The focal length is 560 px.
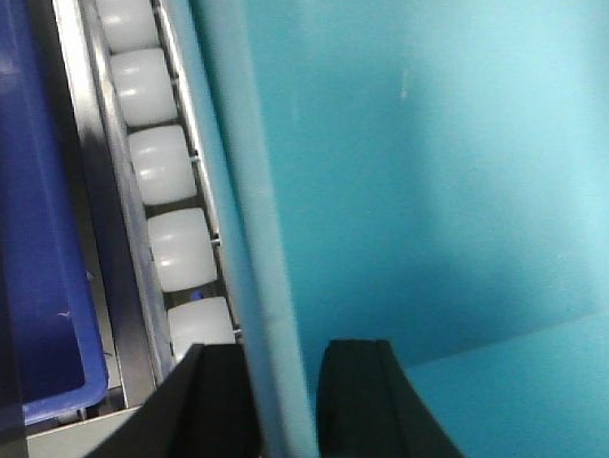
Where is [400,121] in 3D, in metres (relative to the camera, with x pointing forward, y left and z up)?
(0.202, -0.034, 0.038)

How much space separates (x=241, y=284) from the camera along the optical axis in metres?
0.092

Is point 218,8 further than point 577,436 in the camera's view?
No

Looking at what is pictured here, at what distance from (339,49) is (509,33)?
0.062 metres

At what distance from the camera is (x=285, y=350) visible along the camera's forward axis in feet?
0.279

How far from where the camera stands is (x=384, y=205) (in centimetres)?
21.0

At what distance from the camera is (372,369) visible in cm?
9.9

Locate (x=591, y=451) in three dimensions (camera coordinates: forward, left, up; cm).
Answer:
(18.3, -9.0, -7.0)

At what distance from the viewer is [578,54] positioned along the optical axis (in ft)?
0.685

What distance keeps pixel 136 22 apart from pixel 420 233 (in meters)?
0.162

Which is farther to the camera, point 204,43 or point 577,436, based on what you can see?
point 577,436

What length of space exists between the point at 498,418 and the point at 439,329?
35 millimetres

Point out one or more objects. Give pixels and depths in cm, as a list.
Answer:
- pale blue bin (443, 176): 21.1 cm
- rollers (164, 163): 24.2 cm

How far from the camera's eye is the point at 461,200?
0.210 m

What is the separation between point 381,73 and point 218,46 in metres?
0.100

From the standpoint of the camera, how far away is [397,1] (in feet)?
0.612

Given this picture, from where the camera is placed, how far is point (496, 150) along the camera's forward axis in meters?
0.206
